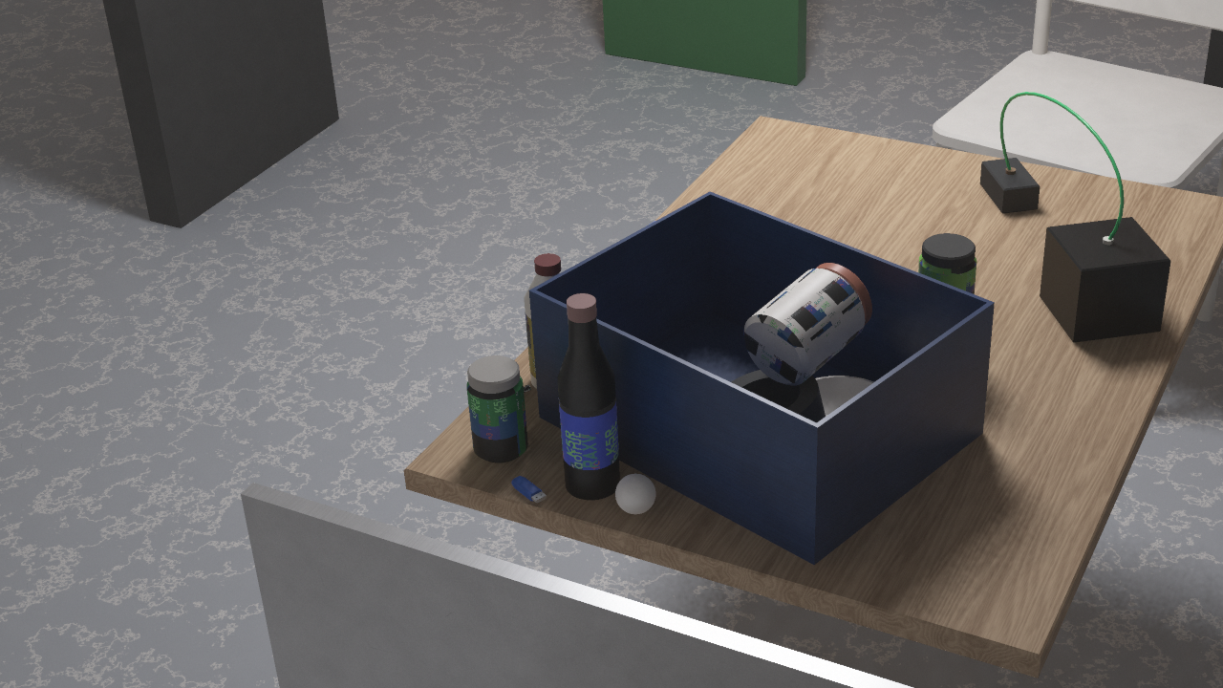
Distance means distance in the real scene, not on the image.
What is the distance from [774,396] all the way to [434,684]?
19.48 inches

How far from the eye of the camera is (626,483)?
5.914 ft

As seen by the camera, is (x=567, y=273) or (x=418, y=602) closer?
(x=418, y=602)

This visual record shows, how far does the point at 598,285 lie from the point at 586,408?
22.8 centimetres

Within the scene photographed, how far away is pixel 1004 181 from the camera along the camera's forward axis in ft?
7.665

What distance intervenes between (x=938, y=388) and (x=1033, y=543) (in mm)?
185

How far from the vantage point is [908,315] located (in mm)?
1914

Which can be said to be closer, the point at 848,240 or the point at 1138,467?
the point at 848,240

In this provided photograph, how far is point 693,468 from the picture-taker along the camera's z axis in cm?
181.5

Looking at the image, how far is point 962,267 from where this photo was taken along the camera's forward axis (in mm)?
1955

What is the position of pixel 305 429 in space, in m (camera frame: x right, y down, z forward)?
(-0.551, 0.154, 3.102)

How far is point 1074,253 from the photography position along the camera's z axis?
2039mm

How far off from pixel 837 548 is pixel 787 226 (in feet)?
1.361

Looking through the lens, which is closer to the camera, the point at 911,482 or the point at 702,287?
the point at 911,482

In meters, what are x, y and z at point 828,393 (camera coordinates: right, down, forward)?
(0.246, 0.056, 1.956)

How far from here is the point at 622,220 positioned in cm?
371.2

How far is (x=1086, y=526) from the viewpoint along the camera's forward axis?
1771 millimetres
